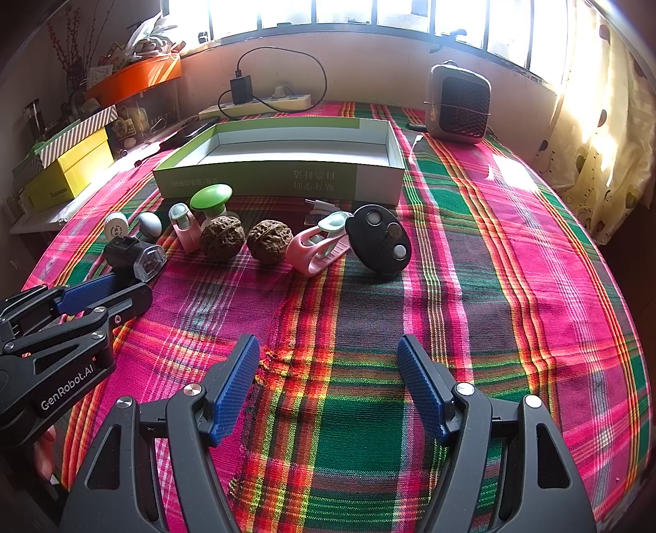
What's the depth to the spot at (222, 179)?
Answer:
200 mm
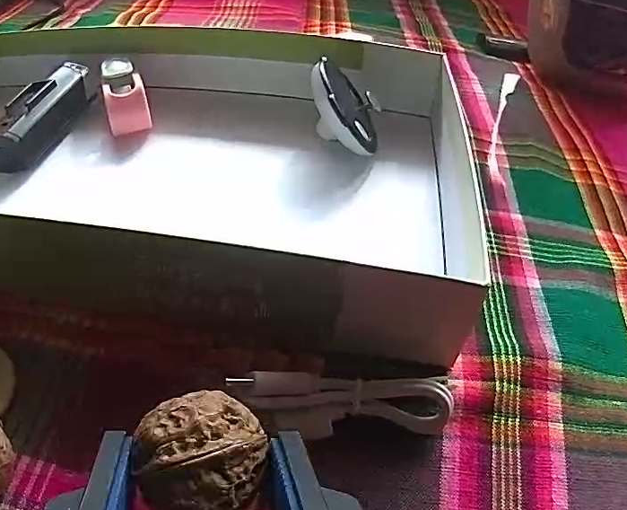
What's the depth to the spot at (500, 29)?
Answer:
399 mm
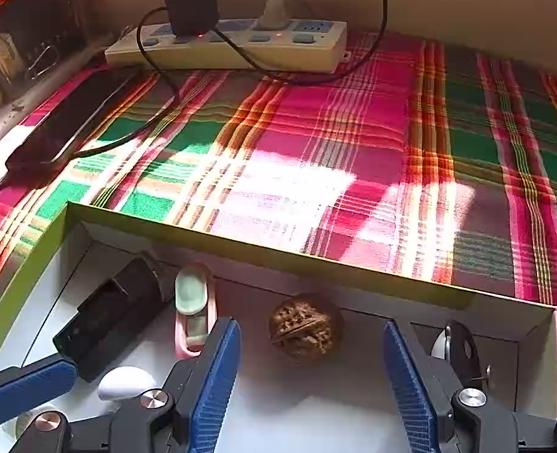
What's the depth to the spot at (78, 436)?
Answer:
66 mm
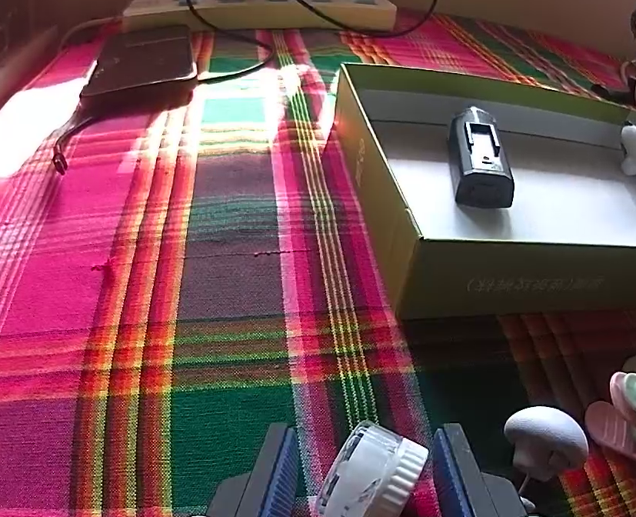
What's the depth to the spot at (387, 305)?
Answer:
165 mm
